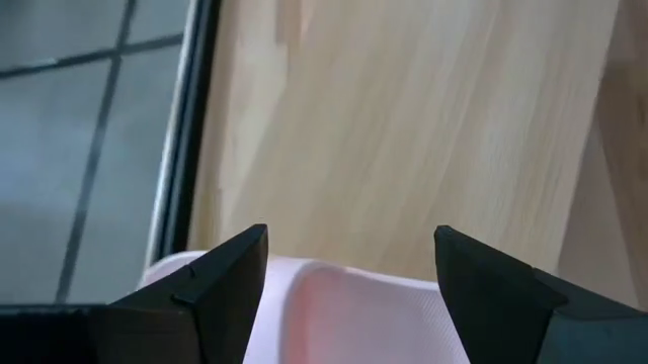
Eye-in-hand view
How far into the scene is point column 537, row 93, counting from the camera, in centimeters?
It's 20.0 centimeters away.
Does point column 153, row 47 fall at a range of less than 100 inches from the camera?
Yep.
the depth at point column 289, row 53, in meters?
Estimated at 0.316 meters.
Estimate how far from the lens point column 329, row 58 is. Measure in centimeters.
About 25.2 centimeters from the camera.
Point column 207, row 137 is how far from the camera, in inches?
Looks like 12.5 inches.
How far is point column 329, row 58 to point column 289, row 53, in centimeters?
About 8.1 centimeters, straight-line.
